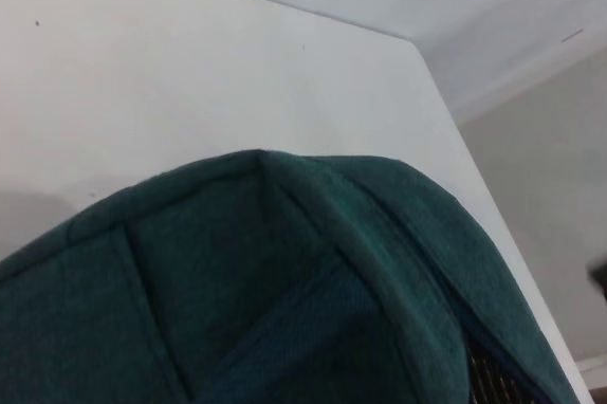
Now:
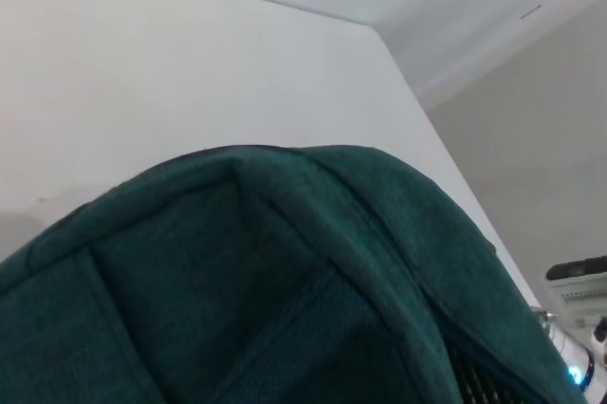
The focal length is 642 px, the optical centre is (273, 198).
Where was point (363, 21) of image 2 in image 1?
[403, 36]
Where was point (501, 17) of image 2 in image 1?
[542, 39]
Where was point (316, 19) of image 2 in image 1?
[358, 32]
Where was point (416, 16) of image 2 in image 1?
[456, 33]
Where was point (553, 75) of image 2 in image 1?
[591, 99]
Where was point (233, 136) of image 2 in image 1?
[270, 143]
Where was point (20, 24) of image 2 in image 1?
[84, 27]
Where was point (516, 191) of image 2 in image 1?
[544, 212]
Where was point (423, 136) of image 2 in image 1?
[454, 153]
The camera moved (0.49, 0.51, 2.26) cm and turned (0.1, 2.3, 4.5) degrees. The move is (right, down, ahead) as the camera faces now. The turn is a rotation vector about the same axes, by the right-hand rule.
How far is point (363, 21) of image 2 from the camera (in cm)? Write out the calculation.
In image 1: (403, 36)
Lens distortion: small
Without the rotation = (403, 36) rotated by (-0.1, -2.3, -4.5) degrees = (363, 30)
Parallax in y = 30 − 21 = 9 px, too small to triangulate
Depth ≈ 82.6 cm
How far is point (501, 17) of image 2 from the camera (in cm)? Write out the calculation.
In image 1: (542, 39)
Lens distortion: small
Without the rotation = (542, 39) rotated by (-0.1, -2.3, -4.5) degrees = (499, 23)
Parallax in y = 23 − 17 = 6 px, too small to triangulate
Depth ≈ 112.0 cm
